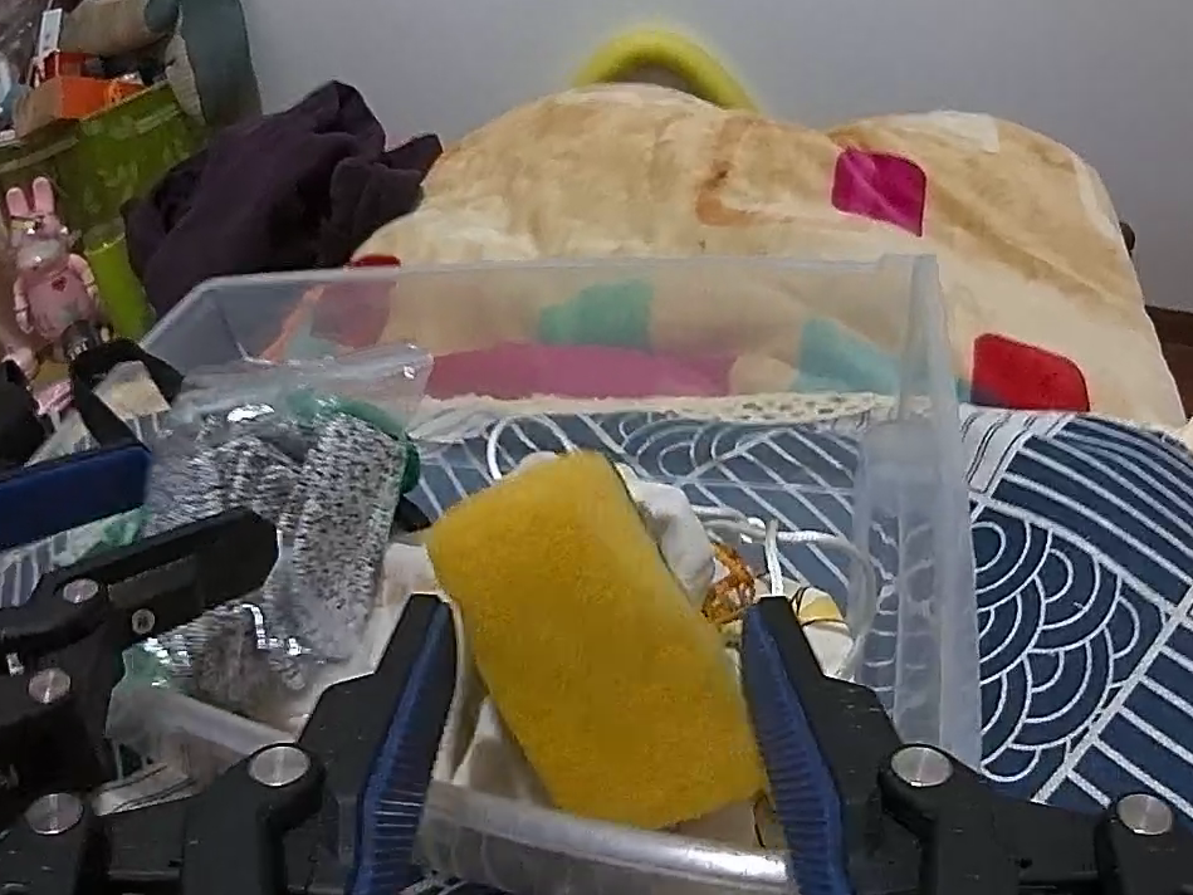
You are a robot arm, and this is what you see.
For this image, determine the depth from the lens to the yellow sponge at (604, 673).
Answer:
Looks like 11.9 centimetres.
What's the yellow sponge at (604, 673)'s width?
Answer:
Best guess: 3.5 centimetres.
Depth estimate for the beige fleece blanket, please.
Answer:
The depth is 67.9 centimetres.
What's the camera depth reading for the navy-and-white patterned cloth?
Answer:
16.0 centimetres from the camera.
